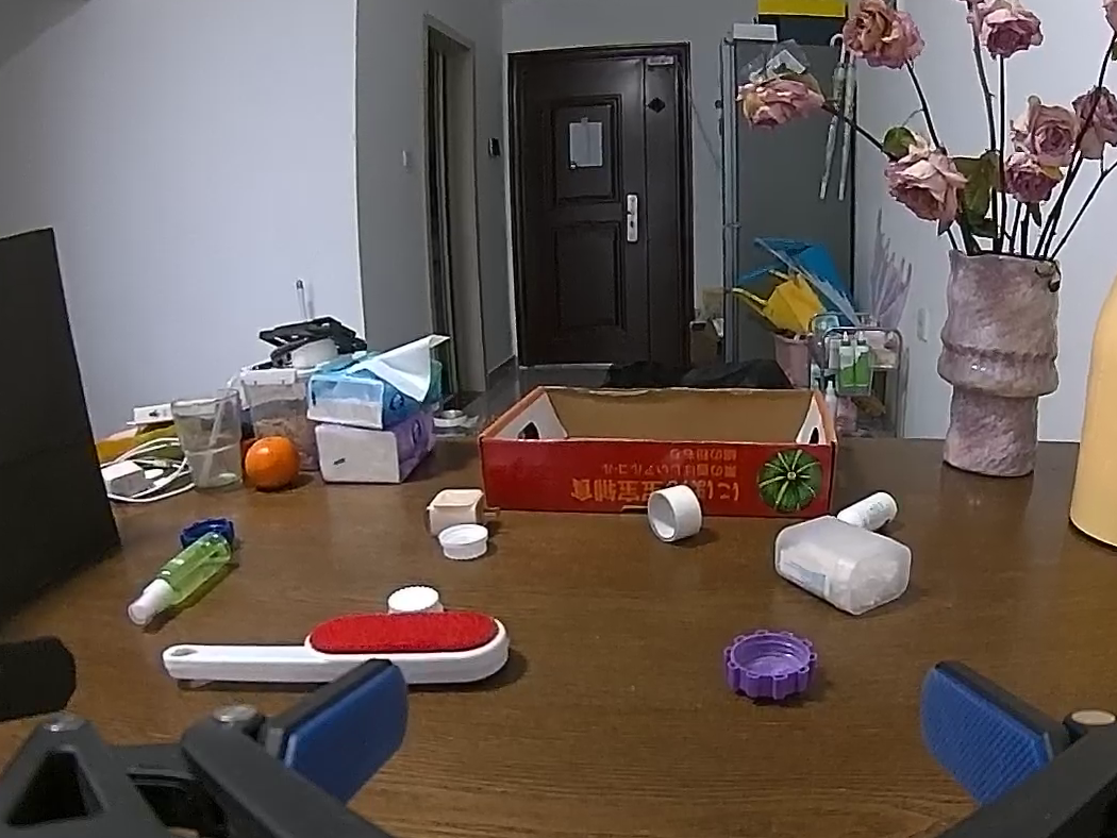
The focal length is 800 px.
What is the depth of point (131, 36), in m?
2.520
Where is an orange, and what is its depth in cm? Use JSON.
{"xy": [271, 458], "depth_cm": 79.5}
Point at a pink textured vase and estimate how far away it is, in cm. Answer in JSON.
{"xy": [1004, 300], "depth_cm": 74.3}
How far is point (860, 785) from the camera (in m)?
0.372
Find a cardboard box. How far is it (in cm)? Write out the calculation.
Pixel: (567, 449)
Edge pixels: (480, 449), (834, 455)
Size in the image = sqrt((834 - 480)^2 + (455 - 449)^2) = 354 px
True size: about 32.2 cm
Depth = focal length * true size / size in the image = 800 * 32.2 / 354 = 72.8 cm
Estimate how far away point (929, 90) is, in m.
1.864
